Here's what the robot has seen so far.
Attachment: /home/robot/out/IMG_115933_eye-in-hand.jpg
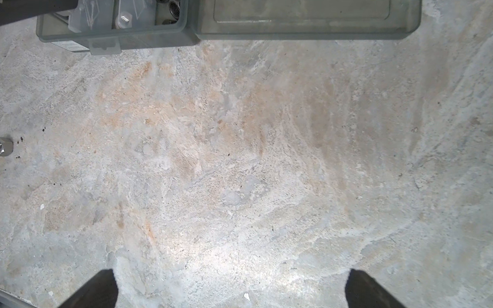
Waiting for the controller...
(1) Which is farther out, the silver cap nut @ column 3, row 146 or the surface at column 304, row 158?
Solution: the silver cap nut @ column 3, row 146
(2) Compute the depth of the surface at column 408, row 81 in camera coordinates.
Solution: 0.219 m
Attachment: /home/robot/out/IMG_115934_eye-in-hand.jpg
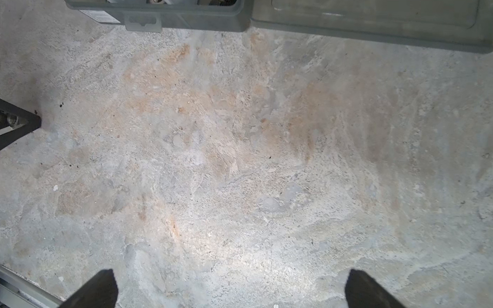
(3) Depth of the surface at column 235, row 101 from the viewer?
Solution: 0.248 m
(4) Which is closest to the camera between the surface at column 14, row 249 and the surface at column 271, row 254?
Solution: the surface at column 271, row 254
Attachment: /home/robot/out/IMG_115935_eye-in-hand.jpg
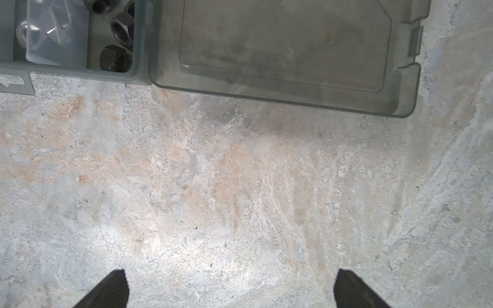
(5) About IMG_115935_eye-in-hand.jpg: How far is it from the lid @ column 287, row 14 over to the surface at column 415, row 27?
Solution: 0.097 m
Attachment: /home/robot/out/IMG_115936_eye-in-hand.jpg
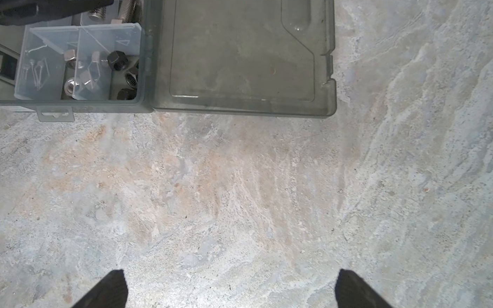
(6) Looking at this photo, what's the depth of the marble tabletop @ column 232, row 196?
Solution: 0.267 m
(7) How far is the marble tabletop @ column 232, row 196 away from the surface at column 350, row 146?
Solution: 0.140 m
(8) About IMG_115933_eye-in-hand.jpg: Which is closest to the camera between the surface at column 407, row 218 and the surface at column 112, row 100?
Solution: the surface at column 407, row 218
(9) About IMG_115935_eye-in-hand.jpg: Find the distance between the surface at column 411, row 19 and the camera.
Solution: 0.197 m
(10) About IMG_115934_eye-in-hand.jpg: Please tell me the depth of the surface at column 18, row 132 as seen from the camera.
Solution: 0.285 m
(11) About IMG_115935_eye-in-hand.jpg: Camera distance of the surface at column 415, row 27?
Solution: 0.189 m
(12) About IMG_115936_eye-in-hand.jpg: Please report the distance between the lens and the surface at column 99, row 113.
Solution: 0.286 m
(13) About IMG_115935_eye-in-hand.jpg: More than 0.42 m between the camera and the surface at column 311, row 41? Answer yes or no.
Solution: no
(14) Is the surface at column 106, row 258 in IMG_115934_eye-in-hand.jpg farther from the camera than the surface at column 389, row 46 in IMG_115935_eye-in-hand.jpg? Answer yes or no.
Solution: yes
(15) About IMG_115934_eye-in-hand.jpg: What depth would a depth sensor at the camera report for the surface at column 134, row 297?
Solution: 0.274 m
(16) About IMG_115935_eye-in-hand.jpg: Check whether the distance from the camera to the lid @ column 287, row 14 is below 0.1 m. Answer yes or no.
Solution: no
